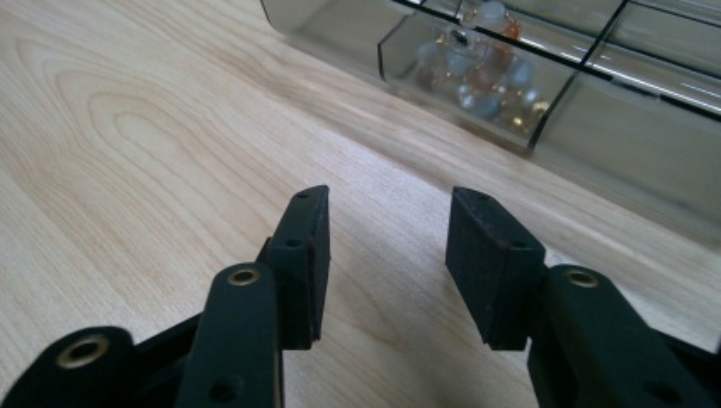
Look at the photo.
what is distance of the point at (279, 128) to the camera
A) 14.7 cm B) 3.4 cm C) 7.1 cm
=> A)
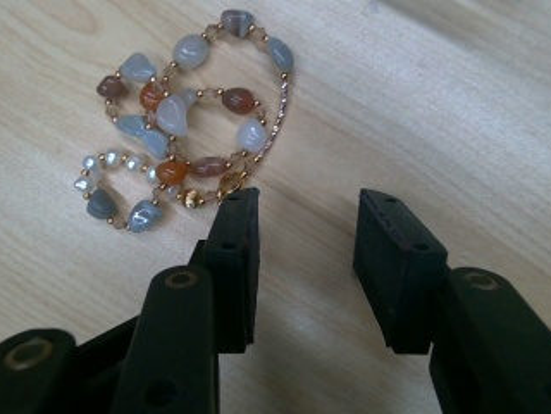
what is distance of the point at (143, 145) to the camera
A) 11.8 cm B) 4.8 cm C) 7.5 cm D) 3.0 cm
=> A)
